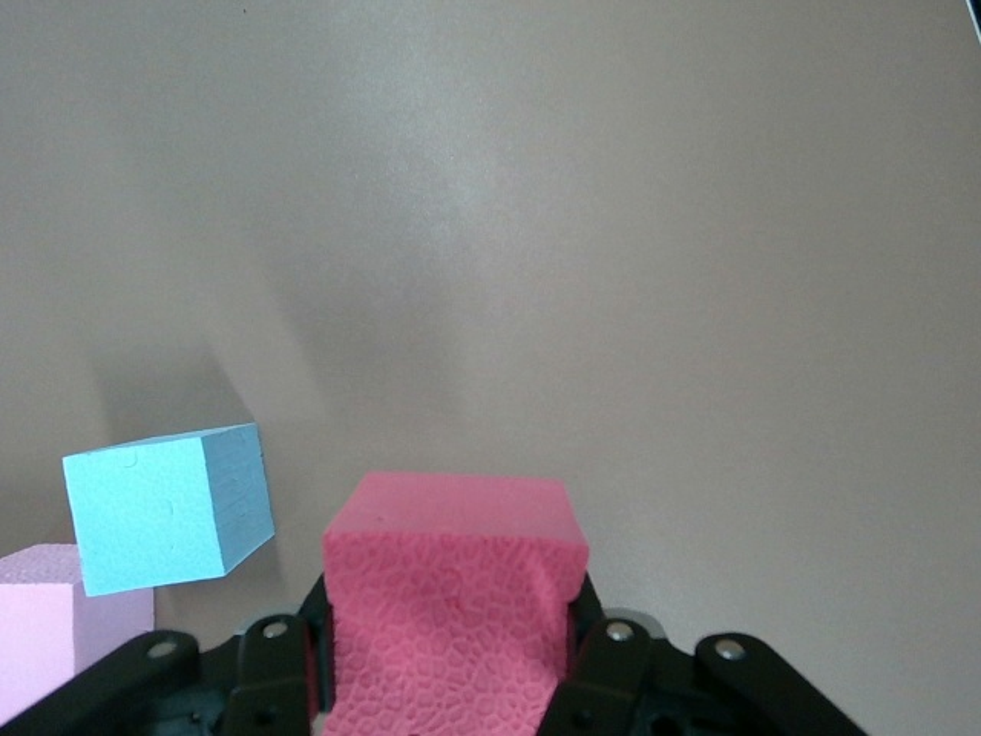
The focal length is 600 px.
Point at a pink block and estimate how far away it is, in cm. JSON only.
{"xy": [454, 574], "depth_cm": 12.4}
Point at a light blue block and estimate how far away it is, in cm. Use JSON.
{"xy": [169, 509], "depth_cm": 24.6}
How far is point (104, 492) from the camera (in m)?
0.245
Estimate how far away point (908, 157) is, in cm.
30.6
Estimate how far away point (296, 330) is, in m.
0.304
